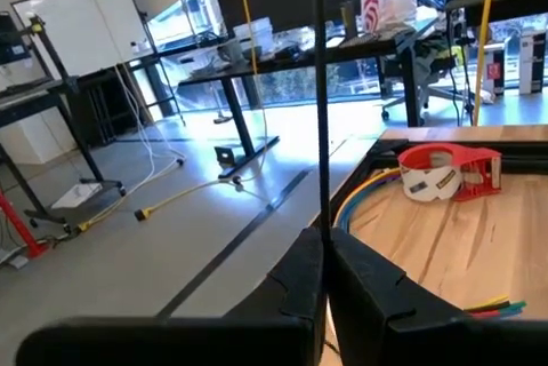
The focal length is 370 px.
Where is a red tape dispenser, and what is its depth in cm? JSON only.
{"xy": [449, 170], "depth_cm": 50.4}
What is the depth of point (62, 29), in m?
3.433
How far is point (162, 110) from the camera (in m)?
4.795
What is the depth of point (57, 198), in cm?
310.6
